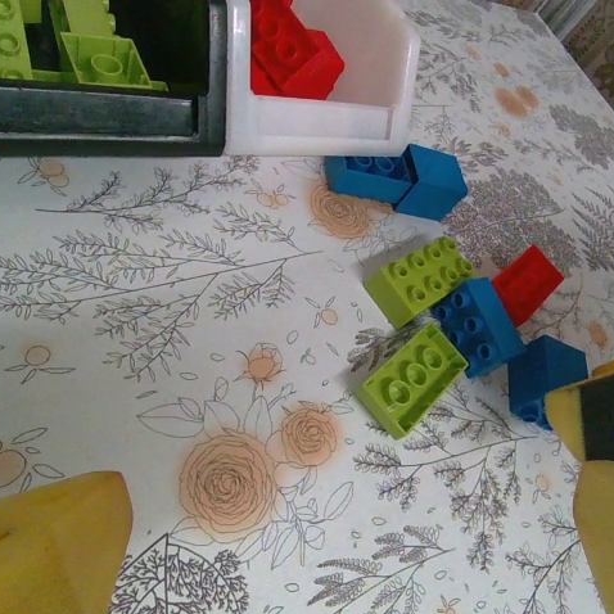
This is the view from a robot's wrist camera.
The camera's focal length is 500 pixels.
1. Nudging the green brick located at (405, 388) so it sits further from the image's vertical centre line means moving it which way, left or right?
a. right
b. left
a.
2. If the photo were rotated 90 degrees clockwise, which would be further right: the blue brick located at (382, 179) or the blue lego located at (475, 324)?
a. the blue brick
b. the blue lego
a.
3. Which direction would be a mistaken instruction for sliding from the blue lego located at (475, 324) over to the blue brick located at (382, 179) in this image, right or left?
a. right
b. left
a.
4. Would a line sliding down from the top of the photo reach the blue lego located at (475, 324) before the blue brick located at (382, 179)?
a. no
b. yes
a.
